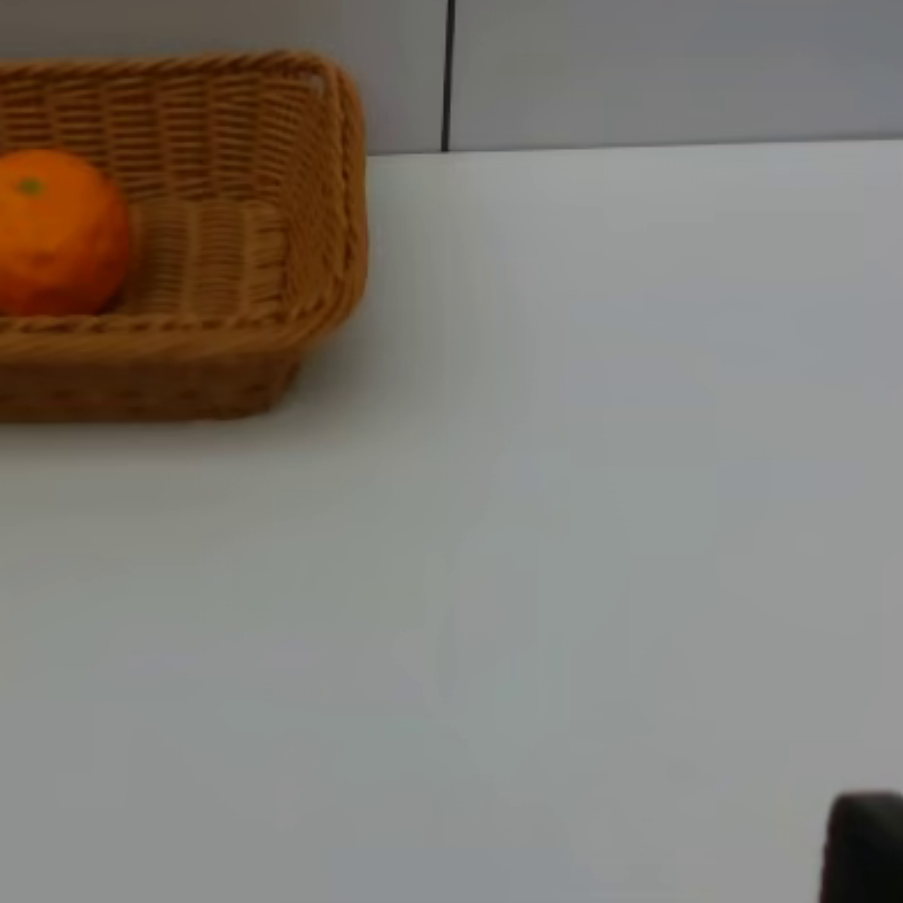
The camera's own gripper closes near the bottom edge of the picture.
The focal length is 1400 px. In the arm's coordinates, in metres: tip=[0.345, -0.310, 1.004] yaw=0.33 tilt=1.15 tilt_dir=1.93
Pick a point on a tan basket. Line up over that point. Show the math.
Tan basket: pixel (1, 380)
Where the gripper would land: below the image
Offset right in the image ≈ -0.110 m
Offset up in the image ≈ 0.343 m
Image right, in the arm's axes = (cos(yaw), sin(yaw)) = (cos(0.33), sin(0.33)) = (0.946, 0.324)
Image up, in the arm's axes = (-sin(yaw), cos(yaw)) = (-0.324, 0.946)
Move = offset right × image right + offset up × image up = -0.110 × (0.946, 0.324) + 0.343 × (-0.324, 0.946) = (-0.215, 0.289) m
New position = tip + move = (0.345, -0.310) + (-0.215, 0.289) = (0.130, -0.021) m
Distance to move = √((-0.215)² + 0.289²) = 0.360 m
Lined up before moving (within 0.02 m)? 0.360 ≥ 0.02, so no
